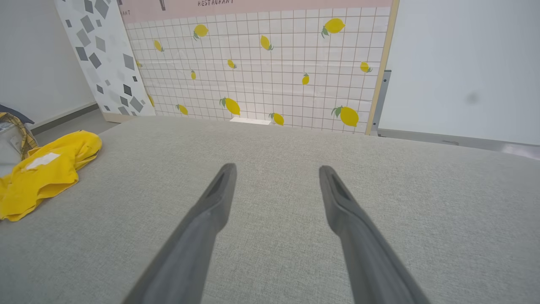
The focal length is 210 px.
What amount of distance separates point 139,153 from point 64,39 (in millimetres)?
1831

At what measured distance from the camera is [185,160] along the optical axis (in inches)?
15.22

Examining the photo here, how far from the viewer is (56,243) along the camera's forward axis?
0.26 metres

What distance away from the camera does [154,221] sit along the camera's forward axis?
0.911 ft

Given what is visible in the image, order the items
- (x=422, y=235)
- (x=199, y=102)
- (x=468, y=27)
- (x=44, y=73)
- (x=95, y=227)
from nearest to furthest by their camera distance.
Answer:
(x=422, y=235)
(x=95, y=227)
(x=468, y=27)
(x=199, y=102)
(x=44, y=73)

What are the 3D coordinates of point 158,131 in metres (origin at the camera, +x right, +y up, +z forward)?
(-0.277, 0.048, 0.510)

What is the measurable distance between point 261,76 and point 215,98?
0.29m

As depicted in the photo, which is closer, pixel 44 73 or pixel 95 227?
pixel 95 227

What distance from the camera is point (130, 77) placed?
1.19 m

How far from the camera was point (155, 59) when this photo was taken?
108.0cm

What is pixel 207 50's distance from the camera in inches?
37.98

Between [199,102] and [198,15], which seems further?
[199,102]

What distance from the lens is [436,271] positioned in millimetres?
206

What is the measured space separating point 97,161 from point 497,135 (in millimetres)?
1471

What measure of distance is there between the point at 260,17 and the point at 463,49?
81.7 cm

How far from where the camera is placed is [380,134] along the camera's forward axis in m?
1.08

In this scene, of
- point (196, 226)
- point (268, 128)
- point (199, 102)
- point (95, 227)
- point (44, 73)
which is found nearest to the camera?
point (196, 226)

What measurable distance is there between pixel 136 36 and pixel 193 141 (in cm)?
97.1

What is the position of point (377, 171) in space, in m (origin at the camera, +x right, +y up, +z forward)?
(0.171, -0.033, 0.337)

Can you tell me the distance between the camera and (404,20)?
82.0 cm

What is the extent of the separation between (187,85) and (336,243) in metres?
1.10

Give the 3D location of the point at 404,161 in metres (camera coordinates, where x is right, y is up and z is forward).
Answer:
(0.231, -0.019, 0.360)
